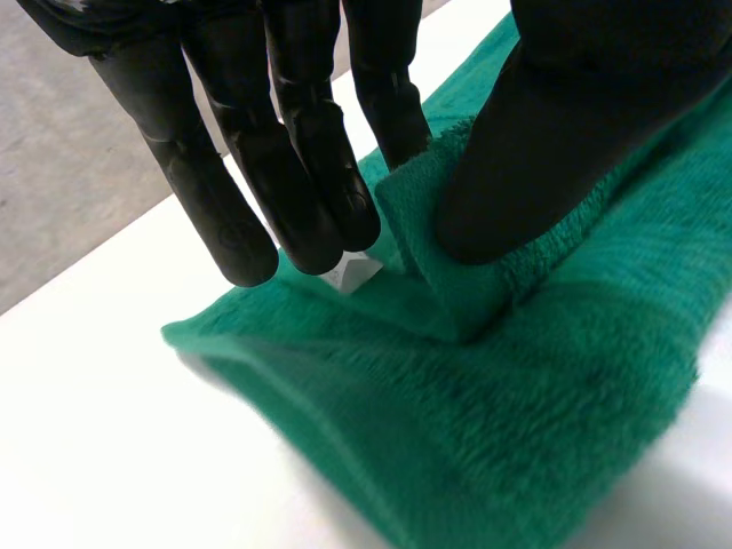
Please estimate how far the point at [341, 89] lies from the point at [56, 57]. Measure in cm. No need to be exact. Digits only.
35
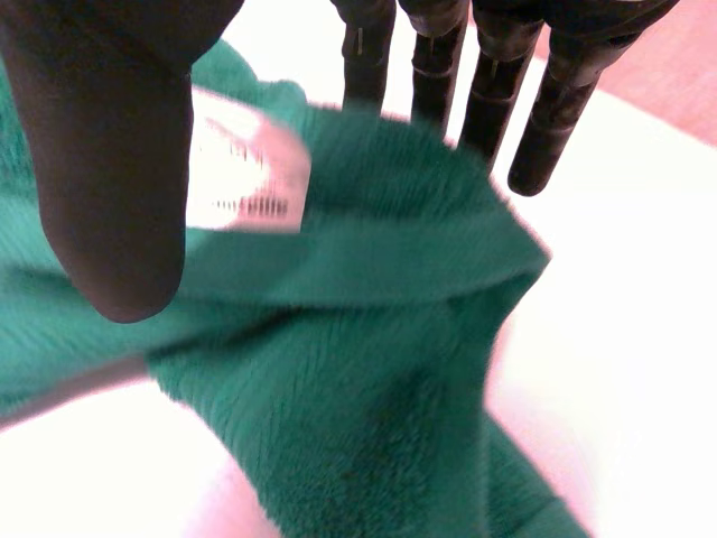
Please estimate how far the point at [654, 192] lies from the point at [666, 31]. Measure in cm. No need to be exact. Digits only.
21
